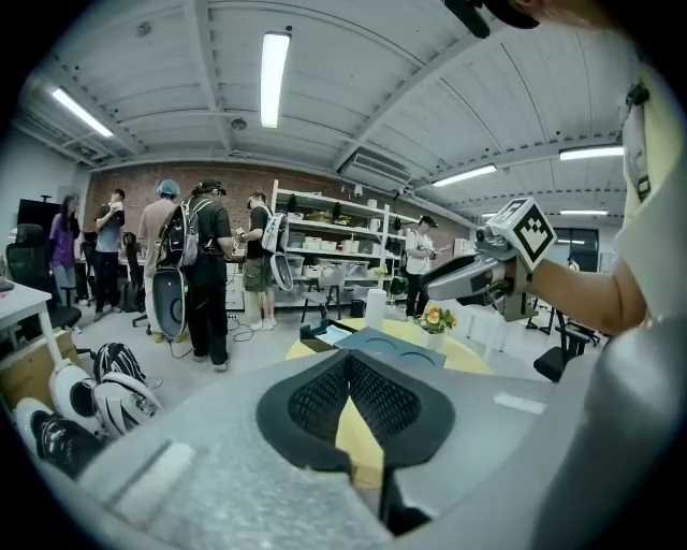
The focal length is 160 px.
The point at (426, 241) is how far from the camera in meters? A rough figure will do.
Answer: 2.3m
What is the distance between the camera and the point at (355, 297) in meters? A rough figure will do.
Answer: 2.7m
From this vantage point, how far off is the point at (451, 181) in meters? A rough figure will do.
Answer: 2.4m
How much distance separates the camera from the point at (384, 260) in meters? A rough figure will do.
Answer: 3.0m
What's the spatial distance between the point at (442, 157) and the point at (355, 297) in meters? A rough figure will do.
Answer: 3.0m
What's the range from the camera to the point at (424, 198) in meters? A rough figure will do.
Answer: 4.1m
